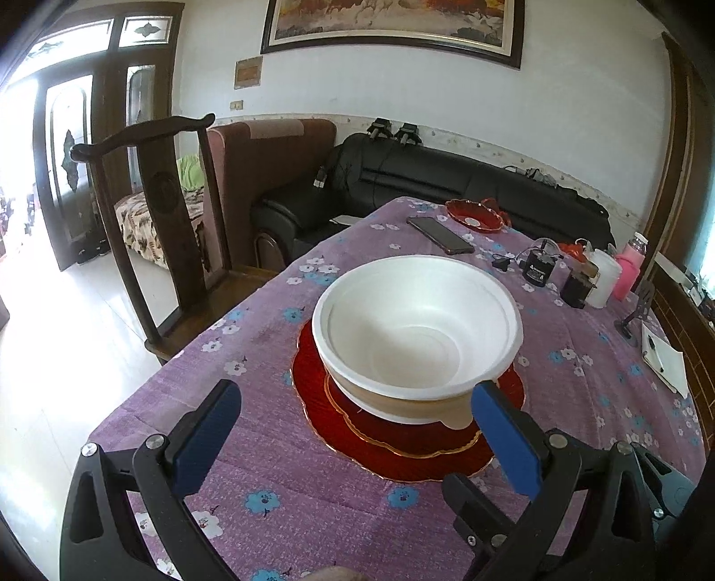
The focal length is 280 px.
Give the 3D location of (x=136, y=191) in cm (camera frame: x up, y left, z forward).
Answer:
(112.7, 228.0, 198.5)

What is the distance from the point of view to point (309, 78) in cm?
150.4

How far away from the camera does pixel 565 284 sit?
1.399 feet

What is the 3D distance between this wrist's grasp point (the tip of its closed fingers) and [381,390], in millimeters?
22

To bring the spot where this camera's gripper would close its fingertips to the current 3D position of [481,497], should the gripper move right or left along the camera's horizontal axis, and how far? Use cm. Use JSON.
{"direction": "right", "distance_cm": 5.2}

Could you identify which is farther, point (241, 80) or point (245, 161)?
point (241, 80)

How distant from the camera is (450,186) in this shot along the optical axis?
138.0 centimetres

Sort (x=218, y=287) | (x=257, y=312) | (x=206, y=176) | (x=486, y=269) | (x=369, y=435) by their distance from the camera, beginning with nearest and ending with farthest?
(x=369, y=435)
(x=257, y=312)
(x=486, y=269)
(x=206, y=176)
(x=218, y=287)

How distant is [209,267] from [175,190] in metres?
0.94

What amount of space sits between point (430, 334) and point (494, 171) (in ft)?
4.96

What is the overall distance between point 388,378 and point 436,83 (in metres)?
1.82

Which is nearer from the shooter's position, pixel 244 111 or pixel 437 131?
pixel 437 131

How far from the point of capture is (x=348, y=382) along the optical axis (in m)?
0.15

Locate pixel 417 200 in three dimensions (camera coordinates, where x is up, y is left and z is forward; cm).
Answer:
(28.1, -17.1, 72.1)

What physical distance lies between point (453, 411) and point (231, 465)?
6.38 inches

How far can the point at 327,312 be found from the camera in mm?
206

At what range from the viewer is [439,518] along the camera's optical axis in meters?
0.15

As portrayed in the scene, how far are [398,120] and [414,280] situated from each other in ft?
5.64

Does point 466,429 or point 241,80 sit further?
point 241,80

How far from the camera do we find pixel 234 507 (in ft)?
0.45

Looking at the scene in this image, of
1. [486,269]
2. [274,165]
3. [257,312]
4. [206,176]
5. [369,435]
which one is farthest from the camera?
[274,165]

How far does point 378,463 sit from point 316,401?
0.06m

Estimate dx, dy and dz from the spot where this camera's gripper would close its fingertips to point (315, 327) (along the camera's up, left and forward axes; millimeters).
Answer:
(17, 28, 56)

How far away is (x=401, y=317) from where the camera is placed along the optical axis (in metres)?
0.26

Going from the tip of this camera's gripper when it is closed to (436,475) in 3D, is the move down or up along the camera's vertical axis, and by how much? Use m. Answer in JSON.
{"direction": "down", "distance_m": 0.079}

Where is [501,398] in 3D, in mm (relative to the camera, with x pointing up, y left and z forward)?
(-37, -55, 89)

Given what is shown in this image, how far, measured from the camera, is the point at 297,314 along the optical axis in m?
0.30
